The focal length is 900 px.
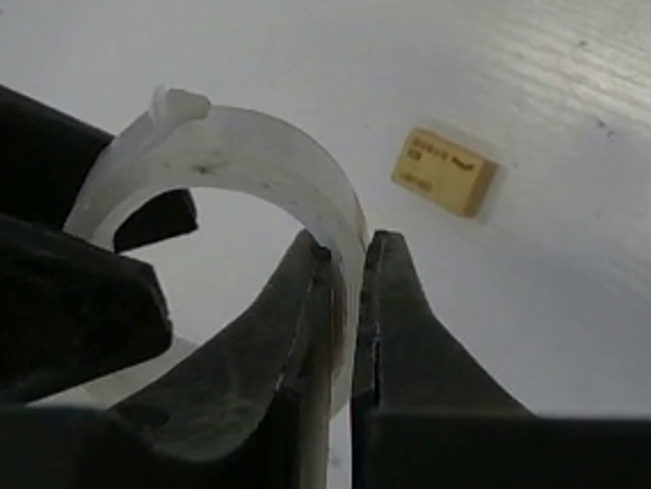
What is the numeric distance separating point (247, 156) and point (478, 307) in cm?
19.8

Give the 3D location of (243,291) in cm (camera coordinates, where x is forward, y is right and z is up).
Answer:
(38.1, -3.4, -1.9)

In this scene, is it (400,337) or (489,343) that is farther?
(489,343)

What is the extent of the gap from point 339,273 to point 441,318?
0.667 ft

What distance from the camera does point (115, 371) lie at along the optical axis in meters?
0.134

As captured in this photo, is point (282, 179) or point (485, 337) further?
point (485, 337)

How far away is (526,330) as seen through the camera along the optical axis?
308 mm

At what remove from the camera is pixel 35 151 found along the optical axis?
15.1cm

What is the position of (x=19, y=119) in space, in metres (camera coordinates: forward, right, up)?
(0.149, -0.050, 0.021)

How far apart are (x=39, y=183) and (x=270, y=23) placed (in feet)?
0.784

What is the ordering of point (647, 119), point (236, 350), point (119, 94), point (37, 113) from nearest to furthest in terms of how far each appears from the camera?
point (236, 350) → point (37, 113) → point (647, 119) → point (119, 94)

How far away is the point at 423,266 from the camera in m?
0.331

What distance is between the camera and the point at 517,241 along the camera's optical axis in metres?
0.310

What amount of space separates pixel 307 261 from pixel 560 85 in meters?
0.202

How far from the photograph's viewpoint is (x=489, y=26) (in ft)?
1.043

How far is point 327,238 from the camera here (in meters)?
0.138

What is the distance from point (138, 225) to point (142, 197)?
0.018 m

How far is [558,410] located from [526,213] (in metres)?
0.066

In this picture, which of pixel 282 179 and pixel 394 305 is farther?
pixel 282 179

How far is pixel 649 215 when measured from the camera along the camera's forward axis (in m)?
0.284

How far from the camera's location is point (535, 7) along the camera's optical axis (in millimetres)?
308

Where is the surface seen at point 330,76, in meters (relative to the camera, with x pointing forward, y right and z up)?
(0.359, 0.002, 0.068)

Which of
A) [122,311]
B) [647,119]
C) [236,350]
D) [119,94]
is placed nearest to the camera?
[236,350]
